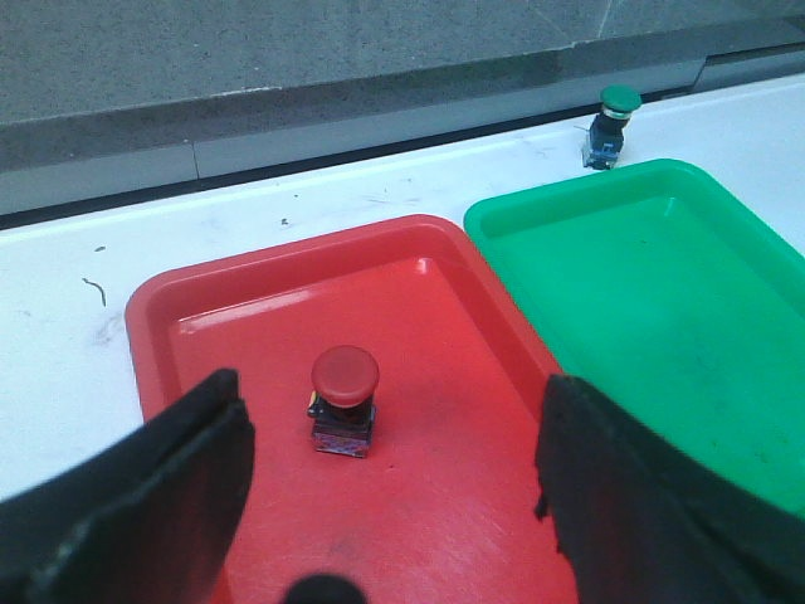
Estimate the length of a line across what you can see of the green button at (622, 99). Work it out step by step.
True size ≈ 3.8 cm
Endpoints: (600, 99), (640, 99)
Size in the image = 640 - 600 = 40 px
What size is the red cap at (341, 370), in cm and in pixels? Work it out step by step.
True size ≈ 3.7 cm
Endpoints: (323, 352), (367, 396)
Size in the image = √((367 - 323)² + (396 - 352)²) = 62 px
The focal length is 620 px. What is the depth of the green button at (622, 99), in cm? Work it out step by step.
Distance = focal length · true size / size in the image = 620 · 3.8 / 40 = 58.9 cm
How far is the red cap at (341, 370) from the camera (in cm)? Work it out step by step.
Distance = focal length · true size / size in the image = 620 · 3.7 / 62 = 37.0 cm
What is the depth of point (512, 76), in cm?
60.5
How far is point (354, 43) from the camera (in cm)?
57.1
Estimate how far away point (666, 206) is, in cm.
59.8
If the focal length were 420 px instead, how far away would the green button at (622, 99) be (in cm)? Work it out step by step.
Distance = focal length · true size / size in the image = 420 · 3.8 / 40 = 39.9 cm
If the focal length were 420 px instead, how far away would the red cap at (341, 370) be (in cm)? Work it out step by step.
Distance = focal length · true size / size in the image = 420 · 3.7 / 62 = 25.1 cm
